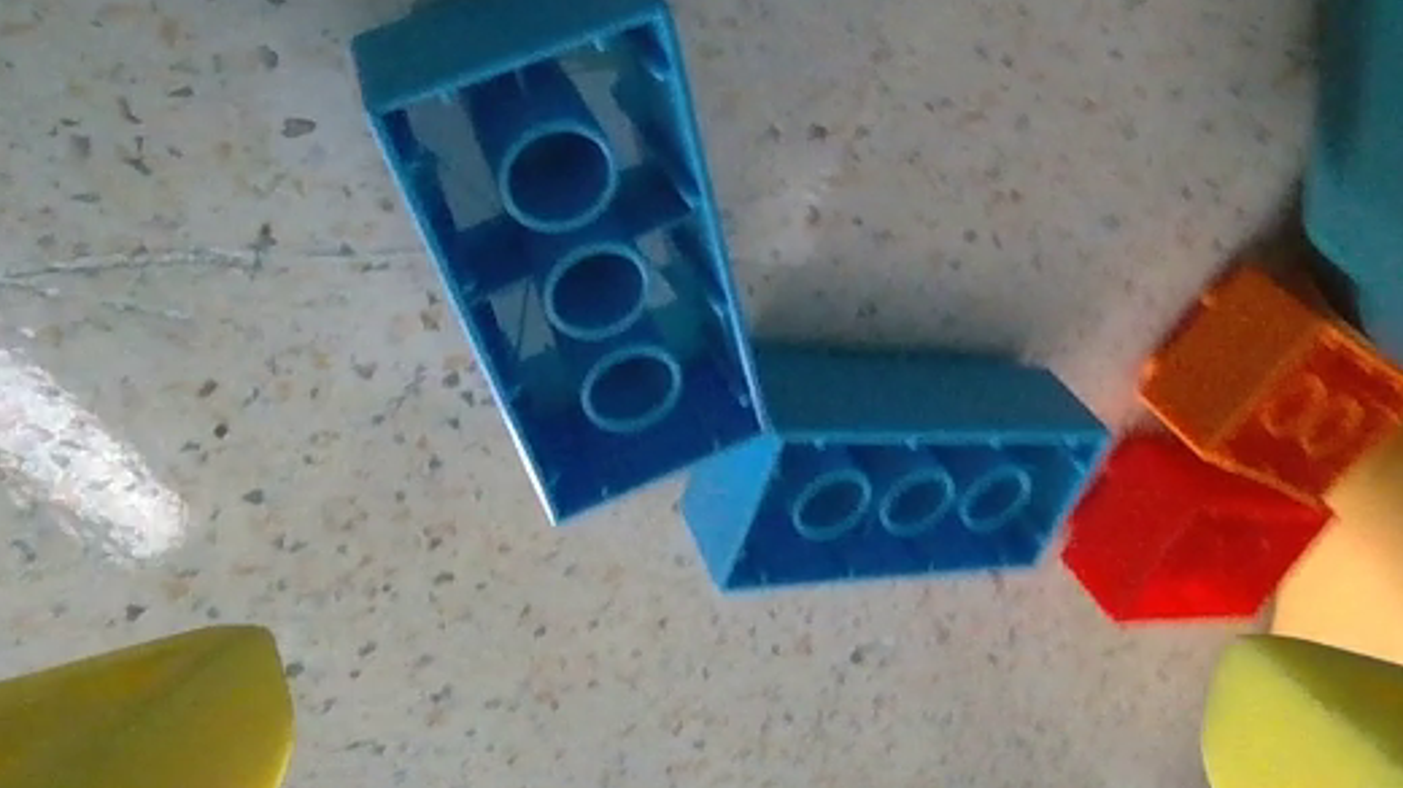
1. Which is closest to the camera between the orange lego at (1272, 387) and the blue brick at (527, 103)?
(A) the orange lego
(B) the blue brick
(B) the blue brick
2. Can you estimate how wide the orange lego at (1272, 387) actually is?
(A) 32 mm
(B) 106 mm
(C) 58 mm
(A) 32 mm
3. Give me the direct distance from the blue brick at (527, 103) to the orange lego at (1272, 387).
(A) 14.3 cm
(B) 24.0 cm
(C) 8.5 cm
(A) 14.3 cm
